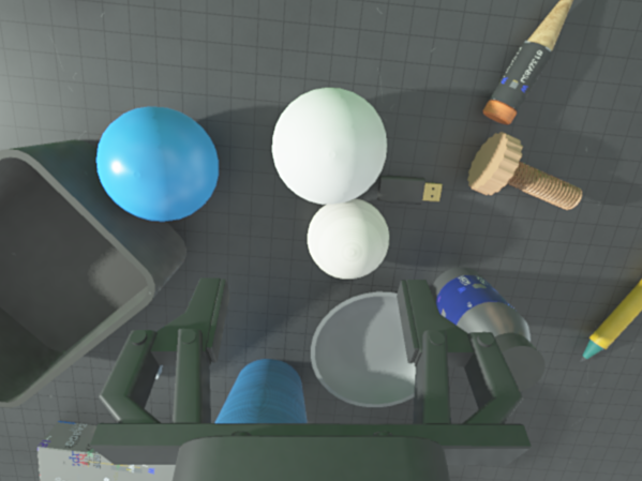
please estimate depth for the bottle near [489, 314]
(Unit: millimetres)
232
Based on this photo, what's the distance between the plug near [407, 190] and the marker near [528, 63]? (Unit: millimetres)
101
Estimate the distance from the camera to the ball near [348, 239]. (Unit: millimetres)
231
